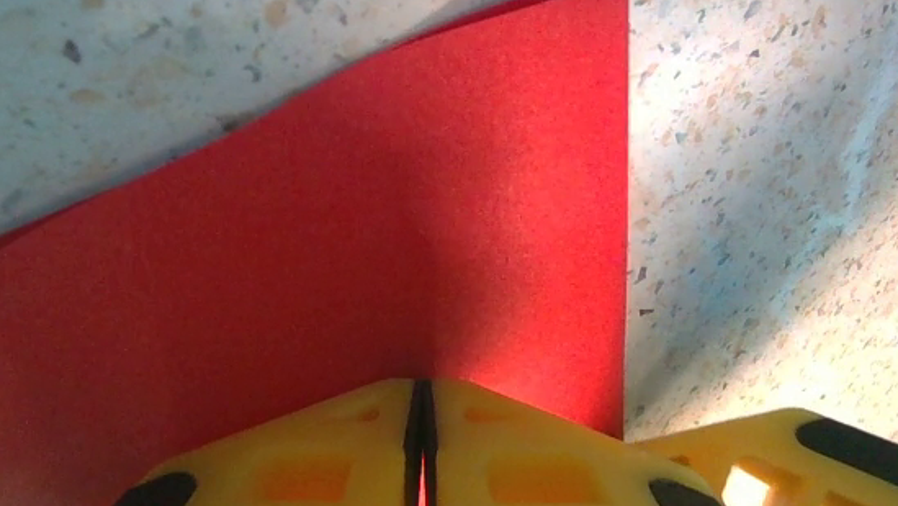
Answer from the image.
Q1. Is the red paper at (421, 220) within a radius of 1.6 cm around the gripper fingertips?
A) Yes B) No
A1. B

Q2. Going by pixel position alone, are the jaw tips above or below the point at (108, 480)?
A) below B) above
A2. B

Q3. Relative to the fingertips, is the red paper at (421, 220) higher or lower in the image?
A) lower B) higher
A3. B

